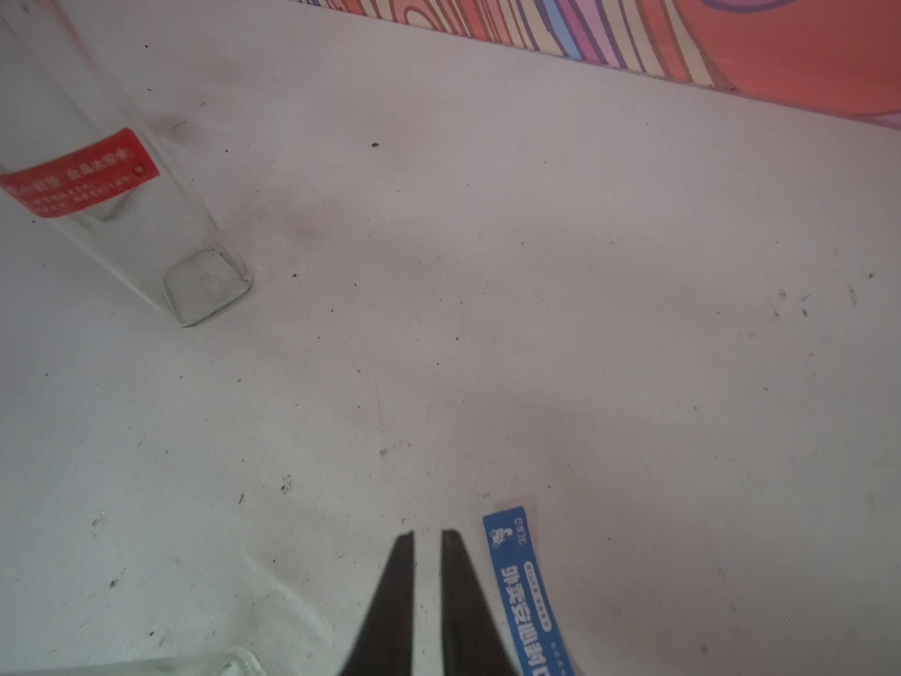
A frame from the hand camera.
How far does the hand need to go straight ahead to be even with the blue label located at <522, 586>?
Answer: 4.8 cm
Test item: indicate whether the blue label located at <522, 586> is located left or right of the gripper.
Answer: Right
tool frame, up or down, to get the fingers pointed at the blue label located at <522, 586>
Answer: Down
